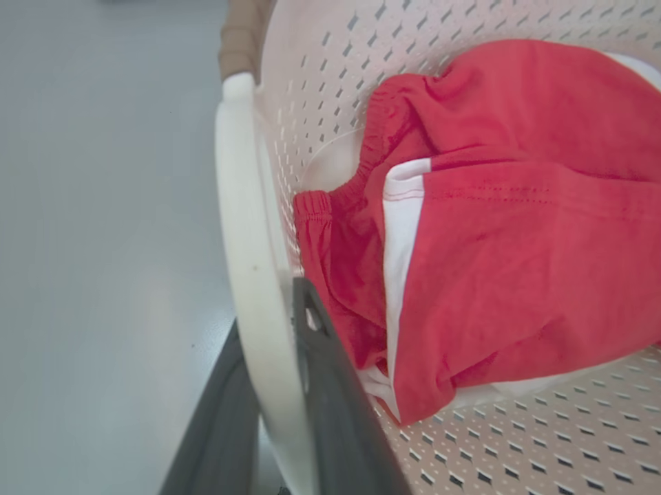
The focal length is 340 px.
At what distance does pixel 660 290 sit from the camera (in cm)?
17.0

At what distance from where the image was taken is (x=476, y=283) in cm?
15.4

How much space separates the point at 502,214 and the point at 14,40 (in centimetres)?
56.8

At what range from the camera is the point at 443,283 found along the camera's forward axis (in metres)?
0.154

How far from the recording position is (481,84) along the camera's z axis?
175 mm

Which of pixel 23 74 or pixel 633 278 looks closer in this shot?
pixel 633 278

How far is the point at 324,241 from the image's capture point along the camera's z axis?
187 millimetres

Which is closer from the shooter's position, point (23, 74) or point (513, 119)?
point (513, 119)

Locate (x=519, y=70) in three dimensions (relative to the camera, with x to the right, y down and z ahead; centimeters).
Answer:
(9.3, -8.8, 18.0)

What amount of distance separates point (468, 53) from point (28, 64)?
0.494 metres

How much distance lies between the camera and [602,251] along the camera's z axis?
16.5 centimetres

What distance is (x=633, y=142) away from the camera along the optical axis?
181 mm

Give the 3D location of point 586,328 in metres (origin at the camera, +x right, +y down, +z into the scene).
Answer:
(0.115, 0.037, 0.163)

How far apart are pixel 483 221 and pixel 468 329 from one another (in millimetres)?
48

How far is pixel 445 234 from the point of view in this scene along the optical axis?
0.514 ft

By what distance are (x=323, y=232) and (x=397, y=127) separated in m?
0.067

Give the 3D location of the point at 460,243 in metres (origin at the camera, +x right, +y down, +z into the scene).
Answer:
(0.056, -0.002, 0.156)

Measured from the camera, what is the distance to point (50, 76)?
1.221ft

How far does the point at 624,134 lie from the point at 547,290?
0.311ft

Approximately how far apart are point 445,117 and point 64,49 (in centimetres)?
47.2

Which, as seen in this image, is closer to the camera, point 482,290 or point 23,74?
point 482,290
